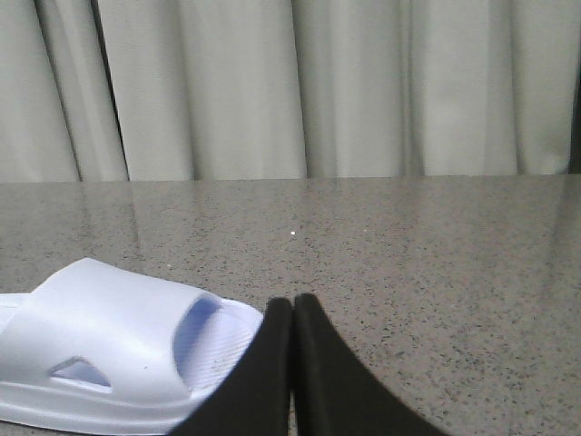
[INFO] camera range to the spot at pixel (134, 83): 62.7 centimeters
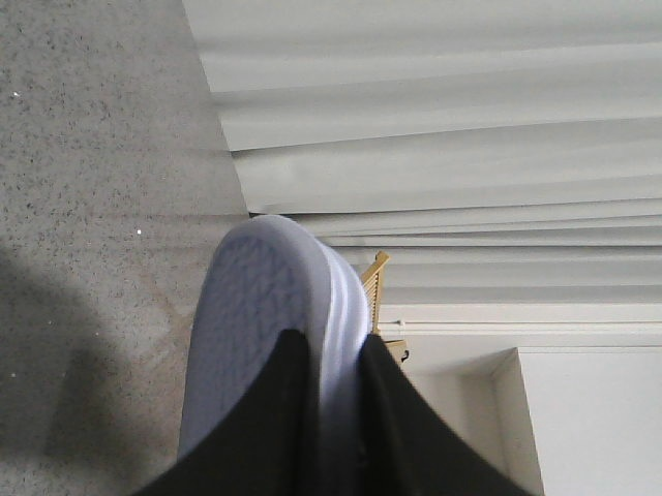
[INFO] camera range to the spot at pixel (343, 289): 11.1 centimeters
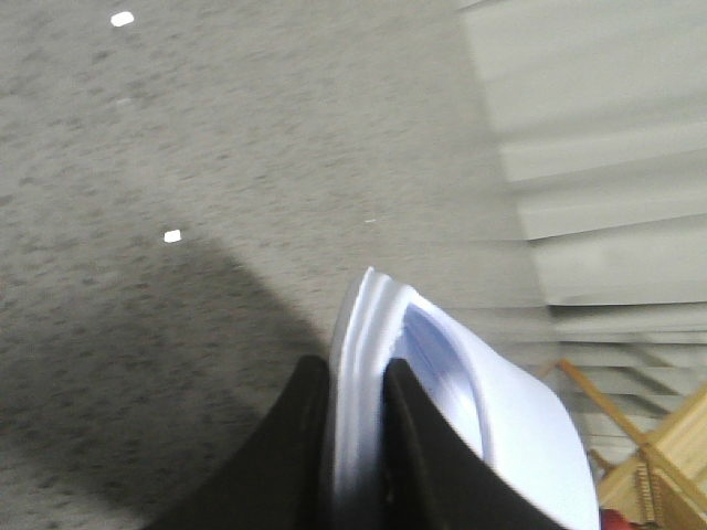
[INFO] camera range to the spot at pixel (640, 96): 61.3 centimeters
